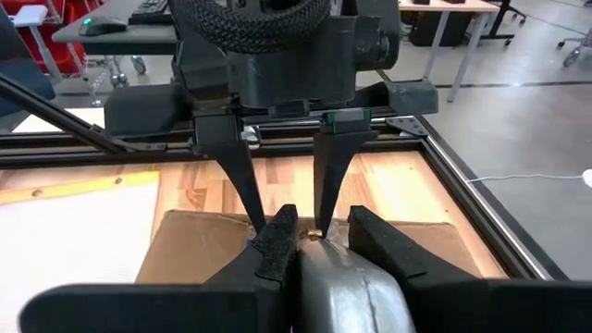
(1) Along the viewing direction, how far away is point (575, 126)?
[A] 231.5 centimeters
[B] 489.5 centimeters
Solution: [A]
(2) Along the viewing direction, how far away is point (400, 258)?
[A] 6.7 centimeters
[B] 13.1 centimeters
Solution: [A]
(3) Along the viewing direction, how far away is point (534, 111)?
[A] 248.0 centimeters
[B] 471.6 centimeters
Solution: [A]
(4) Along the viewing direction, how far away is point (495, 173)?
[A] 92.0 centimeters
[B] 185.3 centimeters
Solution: [B]
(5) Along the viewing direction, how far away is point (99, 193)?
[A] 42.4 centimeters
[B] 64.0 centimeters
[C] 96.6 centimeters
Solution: [A]
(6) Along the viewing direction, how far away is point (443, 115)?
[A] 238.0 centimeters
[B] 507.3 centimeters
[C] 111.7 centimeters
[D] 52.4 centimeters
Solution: [A]
